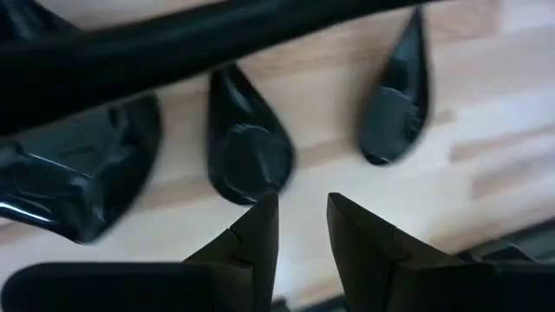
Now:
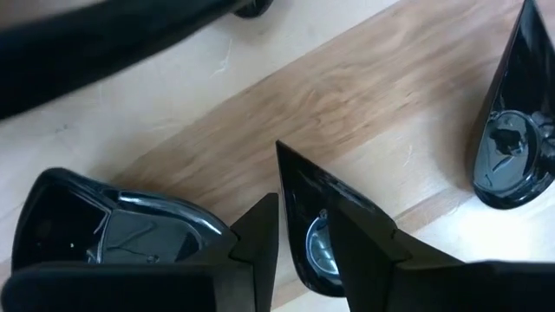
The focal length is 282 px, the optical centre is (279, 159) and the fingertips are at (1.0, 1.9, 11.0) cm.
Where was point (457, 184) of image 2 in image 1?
[347, 137]
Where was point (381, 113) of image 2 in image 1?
[309, 56]
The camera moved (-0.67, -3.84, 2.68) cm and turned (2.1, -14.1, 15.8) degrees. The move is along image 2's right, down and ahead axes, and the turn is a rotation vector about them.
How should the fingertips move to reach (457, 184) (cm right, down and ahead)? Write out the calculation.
Match in image 1: (347, 137)
Lens distortion: small
Corrected for the turn = (347, 137) rotated by (-2.1, 14.1, -15.8) degrees = (417, 116)
Shift in y = 116 - 184 = -68 px
Pixels from centre = 116 - 159 = -43 px
Depth = (focal length * move down - pixels from centre * move ahead) / shift = (282 * (-3.84) - (-43) * 2.68) / (-68) = (-1082.88 - (-115.24)) / (-68) = -967.64 / (-68) = 14.2 cm
Right of the camera = (x - centre x) * depth / focal length = (457 - 279) * 14.2 / 282 = 9.0 cm
Down from the camera = (y - centre y) * depth / focal length = (184 - 159) * 14.2 / 282 = 1.3 cm
Offset = (right, down, depth) - fingertips = (9.0, 1.3, 14.2) - (1.0, 1.9, 11.0) = (8.0, -0.6, 3.2) cm
Would closing now pinch that exact spot? no
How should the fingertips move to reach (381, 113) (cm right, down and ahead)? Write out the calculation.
Match in image 1: (309, 56)
Lens distortion: small
Corrected for the turn = (309, 56) rotated by (-2.1, 14.1, -15.8) degrees = (351, 49)
Shift in y = 49 - 113 = -64 px
Pixels from centre = 49 - 159 = -110 px
Depth = (focal length * move down - pixels from centre * move ahead) / shift = (282 * (-3.84) - (-110) * 2.68) / (-64) = (-1082.88 - (-294.8)) / (-64) = -788.08 / (-64) = 12.3 cm
Right of the camera = (x - centre x) * depth / focal length = (381 - 279) * 12.3 / 282 = 4.4 cm
Down from the camera = (y - centre y) * depth / focal length = (113 - 159) * 12.3 / 282 = -2.0 cm
Offset = (right, down, depth) - fingertips = (4.4, -2.0, 12.3) - (1.0, 1.9, 11.0) = (3.4, -3.9, 1.3) cm
Would closing now pinch that exact spot? no
